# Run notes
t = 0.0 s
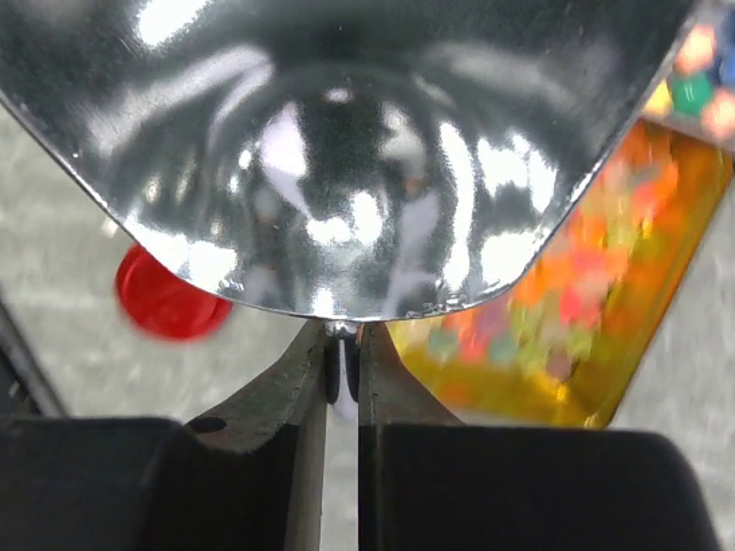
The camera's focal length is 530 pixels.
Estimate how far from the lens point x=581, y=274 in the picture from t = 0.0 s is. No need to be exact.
309 mm
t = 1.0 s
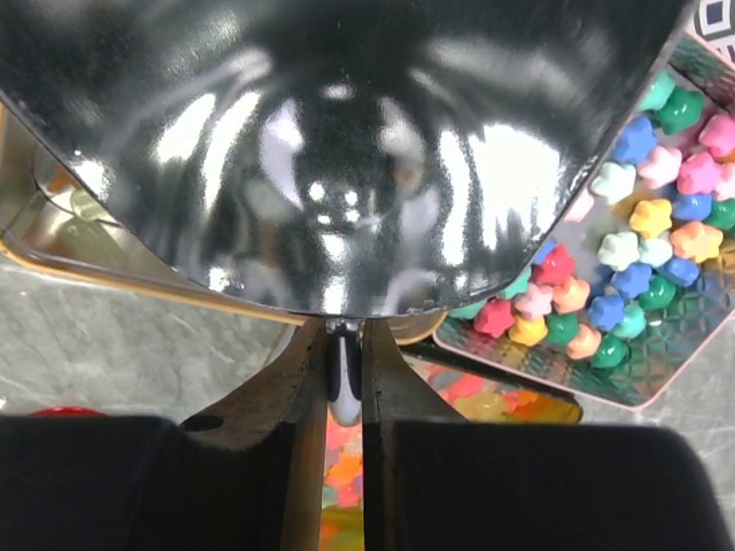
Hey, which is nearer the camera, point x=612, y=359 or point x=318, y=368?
Point x=318, y=368
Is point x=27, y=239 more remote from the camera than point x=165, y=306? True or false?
False
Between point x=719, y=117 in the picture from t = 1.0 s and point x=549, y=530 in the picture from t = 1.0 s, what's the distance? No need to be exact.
310 mm
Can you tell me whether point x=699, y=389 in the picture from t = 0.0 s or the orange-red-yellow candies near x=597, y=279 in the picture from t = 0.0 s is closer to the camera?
The orange-red-yellow candies near x=597, y=279 in the picture from t = 0.0 s
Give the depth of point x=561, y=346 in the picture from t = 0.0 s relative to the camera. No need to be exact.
326 mm
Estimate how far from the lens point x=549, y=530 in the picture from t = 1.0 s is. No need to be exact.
34 mm
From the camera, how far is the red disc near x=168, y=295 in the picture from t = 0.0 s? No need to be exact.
289 mm
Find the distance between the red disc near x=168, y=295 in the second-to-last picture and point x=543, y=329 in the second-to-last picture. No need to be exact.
219 mm
